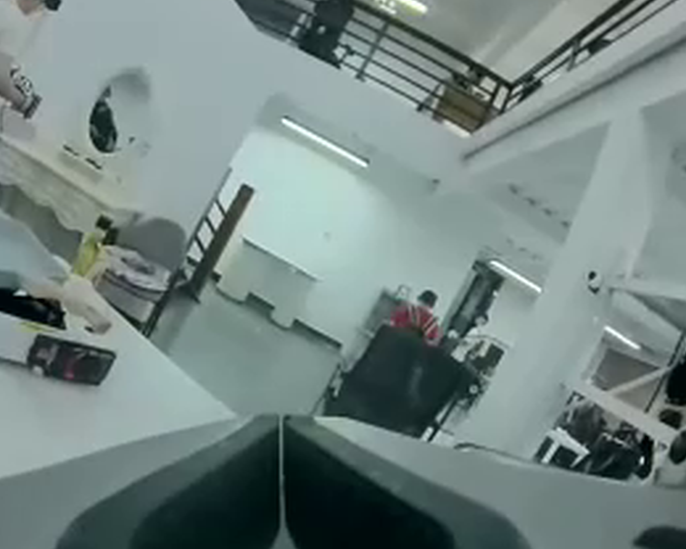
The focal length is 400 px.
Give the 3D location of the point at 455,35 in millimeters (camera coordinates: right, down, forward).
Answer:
(1871, -3663, 5591)

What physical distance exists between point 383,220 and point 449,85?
1.742 m

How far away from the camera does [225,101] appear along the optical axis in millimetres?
2366

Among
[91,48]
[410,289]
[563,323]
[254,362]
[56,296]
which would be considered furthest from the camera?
[410,289]

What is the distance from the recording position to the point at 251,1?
385.3cm

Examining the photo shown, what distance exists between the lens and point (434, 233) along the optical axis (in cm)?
500.4

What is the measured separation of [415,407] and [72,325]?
5.389ft

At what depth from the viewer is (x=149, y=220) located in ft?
7.536

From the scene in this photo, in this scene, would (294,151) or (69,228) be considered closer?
(69,228)

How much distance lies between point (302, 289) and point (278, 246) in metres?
0.583

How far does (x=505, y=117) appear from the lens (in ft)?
10.702

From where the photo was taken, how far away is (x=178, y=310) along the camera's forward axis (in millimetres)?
3744

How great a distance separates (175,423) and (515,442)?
4.772ft

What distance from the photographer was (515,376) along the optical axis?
5.571ft

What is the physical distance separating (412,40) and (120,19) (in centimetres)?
316.4

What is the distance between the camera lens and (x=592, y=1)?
145.33 inches

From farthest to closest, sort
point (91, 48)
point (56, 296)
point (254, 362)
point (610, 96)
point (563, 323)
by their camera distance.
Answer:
point (254, 362) → point (91, 48) → point (610, 96) → point (563, 323) → point (56, 296)

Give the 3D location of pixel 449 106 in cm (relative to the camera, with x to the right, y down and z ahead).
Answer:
(120.4, -178.8, 410.7)

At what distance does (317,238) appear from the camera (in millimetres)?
4758

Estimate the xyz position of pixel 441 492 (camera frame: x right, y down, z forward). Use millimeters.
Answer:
(21, 44, 77)

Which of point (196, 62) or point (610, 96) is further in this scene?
point (196, 62)

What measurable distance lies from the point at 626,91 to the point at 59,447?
2480mm

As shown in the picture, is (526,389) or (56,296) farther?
(526,389)
